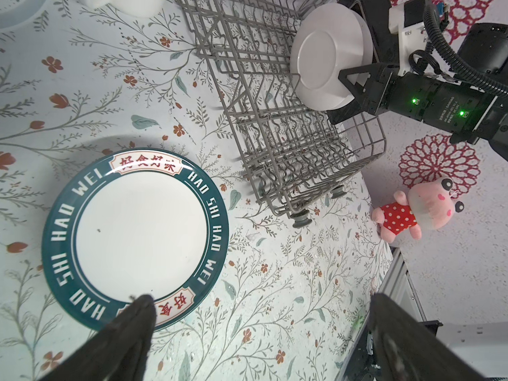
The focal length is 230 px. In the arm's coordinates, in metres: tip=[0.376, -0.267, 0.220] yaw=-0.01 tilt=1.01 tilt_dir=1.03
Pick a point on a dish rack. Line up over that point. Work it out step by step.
Dish rack: at (301, 155)
Spot straight below the gripper: (153, 282)
Offset right in the picture ≈ 0.243 m
Offset up in the picture ≈ 0.212 m
Picture right, in the arm's axes = (cos(yaw), sin(yaw)) = (cos(-0.01), sin(-0.01)) = (1.000, -0.010)
Picture up, in the arm's axes = (-sin(yaw), cos(yaw)) = (0.010, 1.000)
Move = offset right × picture right + offset up × picture up = 0.243 × (1.000, -0.010) + 0.212 × (0.010, 1.000) = (0.245, 0.210) m
Goal = tip + move = (0.376, -0.267) + (0.245, 0.210) = (0.621, -0.057) m
Length of the move = √(0.245² + 0.210²) = 0.323 m
Lined up to begin with (within 0.02 m)? 0.323 ≥ 0.02, so no
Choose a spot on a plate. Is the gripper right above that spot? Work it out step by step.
Plate: at (135, 233)
Spot straight below the gripper: (153, 282)
Offset right in the picture ≈ -0.022 m
Offset up in the picture ≈ 0.046 m
Picture right, in the arm's axes = (cos(yaw), sin(yaw)) = (cos(-0.01), sin(-0.01)) = (1.000, -0.010)
Picture up, in the arm's axes = (-sin(yaw), cos(yaw)) = (0.010, 1.000)
Move = offset right × picture right + offset up × picture up = -0.022 × (1.000, -0.010) + 0.046 × (0.010, 1.000) = (-0.022, 0.046) m
Goal = tip + move = (0.376, -0.267) + (-0.022, 0.046) = (0.354, -0.221) m
Length of the move = √((-0.022)² + 0.046²) = 0.051 m
Lined up (within 0.02 m)? 0.051 ≥ 0.02, so no
